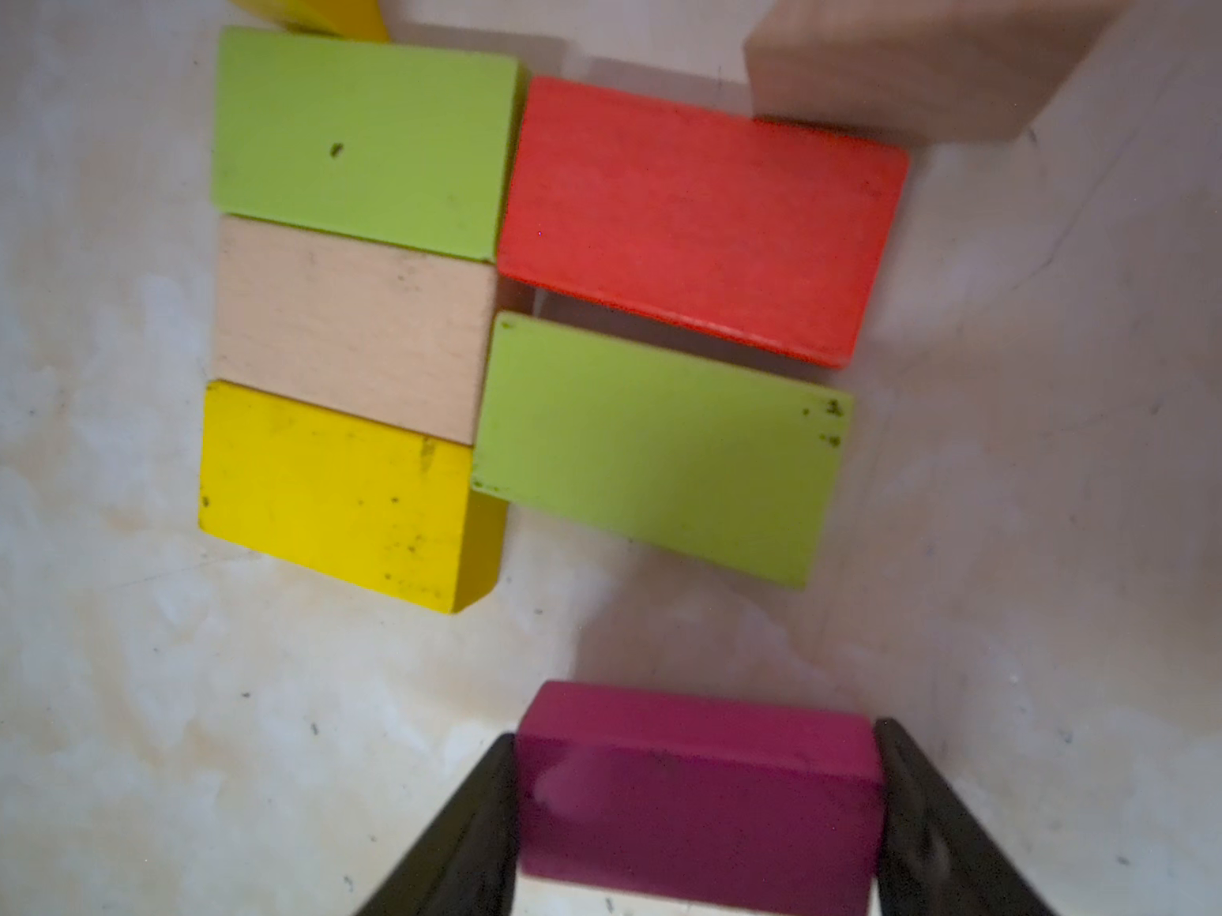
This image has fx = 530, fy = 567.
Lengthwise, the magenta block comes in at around 5.8 cm.
